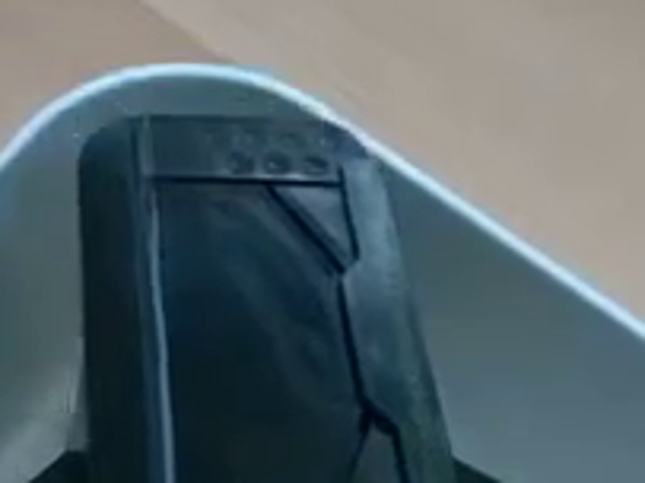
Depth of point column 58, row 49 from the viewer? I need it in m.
I'd estimate 0.207 metres.
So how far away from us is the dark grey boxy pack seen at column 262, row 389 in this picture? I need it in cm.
8.8 centimetres.
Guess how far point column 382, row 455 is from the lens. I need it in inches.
About 3.5 inches from the camera.
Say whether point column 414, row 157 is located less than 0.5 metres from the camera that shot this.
yep
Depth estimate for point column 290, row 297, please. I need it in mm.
It's roughly 94 millimetres from the lens.
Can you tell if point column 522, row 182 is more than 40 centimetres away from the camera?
nope
